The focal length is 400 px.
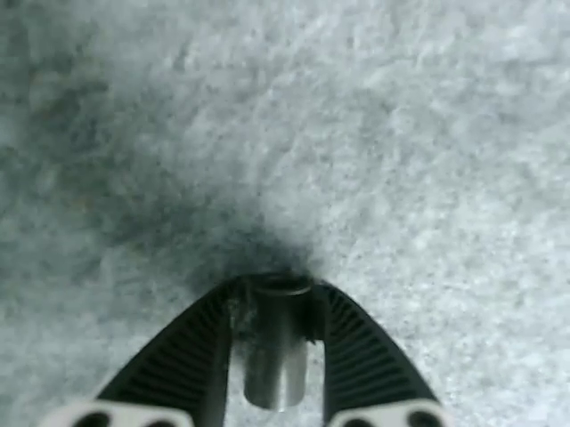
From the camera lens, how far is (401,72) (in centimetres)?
10.5

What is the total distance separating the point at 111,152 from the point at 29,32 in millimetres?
37

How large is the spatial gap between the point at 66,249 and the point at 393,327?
98mm

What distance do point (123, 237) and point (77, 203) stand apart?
15 millimetres

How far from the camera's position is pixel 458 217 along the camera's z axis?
0.365 feet

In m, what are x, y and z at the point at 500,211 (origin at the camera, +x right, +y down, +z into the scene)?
(0.057, -0.001, 0.111)

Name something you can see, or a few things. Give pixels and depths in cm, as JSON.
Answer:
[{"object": "metal sleeve", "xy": [277, 355], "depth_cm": 10.6}]

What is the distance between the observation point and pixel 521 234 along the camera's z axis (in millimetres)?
113

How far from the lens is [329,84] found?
4.12 inches

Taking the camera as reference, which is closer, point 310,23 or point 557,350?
point 310,23

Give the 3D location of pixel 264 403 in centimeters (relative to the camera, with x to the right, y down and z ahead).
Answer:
(-0.8, 5.0, 10.6)

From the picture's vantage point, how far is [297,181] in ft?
0.358

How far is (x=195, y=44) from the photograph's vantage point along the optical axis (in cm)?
10.4

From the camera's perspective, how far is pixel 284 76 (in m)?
0.104

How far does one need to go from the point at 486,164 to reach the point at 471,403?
0.077 m

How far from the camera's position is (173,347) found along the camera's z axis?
3.56 inches
